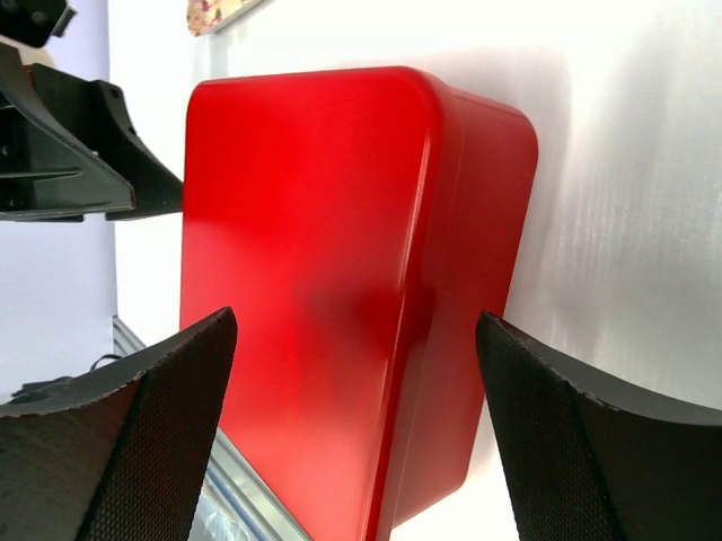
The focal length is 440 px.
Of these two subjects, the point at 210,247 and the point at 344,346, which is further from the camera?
the point at 210,247

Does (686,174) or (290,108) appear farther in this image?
(290,108)

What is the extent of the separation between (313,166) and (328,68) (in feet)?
0.41

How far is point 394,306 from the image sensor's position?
0.451 ft

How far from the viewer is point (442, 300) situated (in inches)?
5.91

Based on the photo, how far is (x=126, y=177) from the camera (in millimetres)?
307

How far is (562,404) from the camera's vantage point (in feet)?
0.28

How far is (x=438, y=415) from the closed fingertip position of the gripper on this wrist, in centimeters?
5.3

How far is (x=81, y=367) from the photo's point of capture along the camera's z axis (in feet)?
2.50

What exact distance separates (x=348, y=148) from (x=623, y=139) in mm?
90

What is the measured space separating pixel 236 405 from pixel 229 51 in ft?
0.94

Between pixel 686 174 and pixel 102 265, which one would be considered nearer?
pixel 686 174

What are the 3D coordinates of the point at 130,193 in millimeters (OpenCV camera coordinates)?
(-130, -43, 246)

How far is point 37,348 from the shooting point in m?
0.71

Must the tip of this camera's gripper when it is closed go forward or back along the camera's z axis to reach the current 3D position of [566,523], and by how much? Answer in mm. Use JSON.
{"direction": "back", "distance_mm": 64}

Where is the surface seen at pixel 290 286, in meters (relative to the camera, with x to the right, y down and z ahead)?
(-0.029, 0.007, 0.180)

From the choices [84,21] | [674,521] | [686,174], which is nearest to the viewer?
[674,521]

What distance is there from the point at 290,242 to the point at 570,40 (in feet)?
0.41

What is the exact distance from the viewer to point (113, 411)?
77mm

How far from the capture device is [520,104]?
169mm

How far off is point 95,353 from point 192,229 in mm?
663

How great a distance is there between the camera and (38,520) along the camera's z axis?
6.4 centimetres

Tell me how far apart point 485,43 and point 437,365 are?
5.15 inches

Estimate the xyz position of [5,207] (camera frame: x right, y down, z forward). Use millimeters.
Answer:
(-203, -35, 249)

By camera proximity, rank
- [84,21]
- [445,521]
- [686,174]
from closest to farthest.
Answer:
[686,174] → [445,521] → [84,21]

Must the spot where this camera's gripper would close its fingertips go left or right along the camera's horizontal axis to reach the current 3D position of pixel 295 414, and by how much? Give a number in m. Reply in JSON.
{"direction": "left", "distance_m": 0.025}

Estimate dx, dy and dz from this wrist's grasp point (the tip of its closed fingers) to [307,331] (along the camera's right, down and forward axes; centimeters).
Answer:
(-1.9, 0.6, 2.4)
